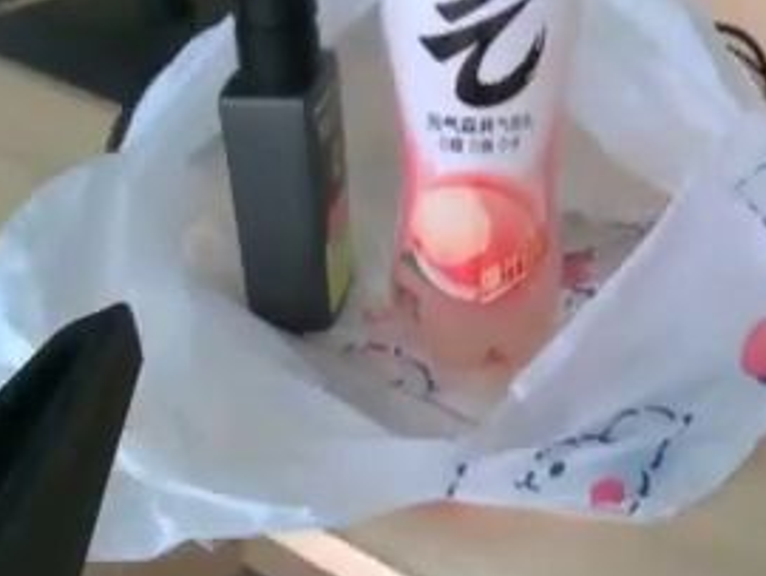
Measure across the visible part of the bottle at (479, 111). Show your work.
Physical size ~ 5.6 cm
Edges: (402, 108), (563, 116)
Apparent size = sqrt((563 - 402)**2 + (116 - 108)**2) = 161 px
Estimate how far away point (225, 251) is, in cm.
40.1
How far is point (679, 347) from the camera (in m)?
0.330
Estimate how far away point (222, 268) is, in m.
0.395
